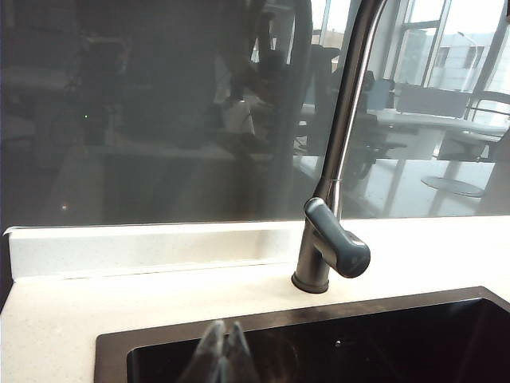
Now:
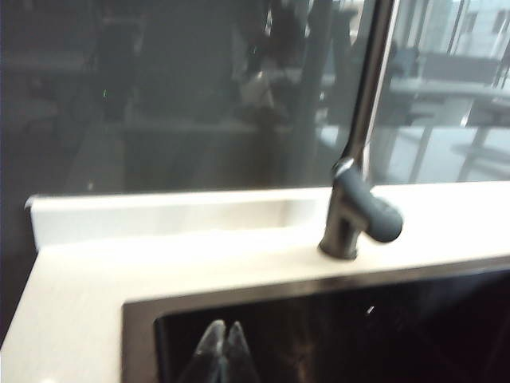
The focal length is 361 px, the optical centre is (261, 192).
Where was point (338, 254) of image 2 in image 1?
[310, 285]
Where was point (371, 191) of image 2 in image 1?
[341, 225]
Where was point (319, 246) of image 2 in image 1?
[292, 278]
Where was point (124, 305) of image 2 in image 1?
[99, 337]
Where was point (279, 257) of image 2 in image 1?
[253, 288]
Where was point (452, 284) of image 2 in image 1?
[418, 315]
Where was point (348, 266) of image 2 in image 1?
[319, 298]
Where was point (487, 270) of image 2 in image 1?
[450, 302]
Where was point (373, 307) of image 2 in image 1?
[342, 338]
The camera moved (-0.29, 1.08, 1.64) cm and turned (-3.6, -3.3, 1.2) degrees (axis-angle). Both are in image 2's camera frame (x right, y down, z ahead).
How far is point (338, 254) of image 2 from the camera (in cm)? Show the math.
In image 1: (310, 285)
Lens distortion: small
Corrected for the turn = (310, 285) rotated by (3.6, 3.3, -1.2) degrees = (332, 261)
Shift in y = 261 - 254 = 7 px, too small to triangulate
Depth ≈ 42.2 cm
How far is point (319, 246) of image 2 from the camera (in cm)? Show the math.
In image 1: (292, 278)
Lens distortion: small
Corrected for the turn = (292, 278) rotated by (3.6, 3.3, -1.2) degrees = (314, 254)
Shift in y = 254 - 246 = 8 px, too small to triangulate
Depth ≈ 44.7 cm
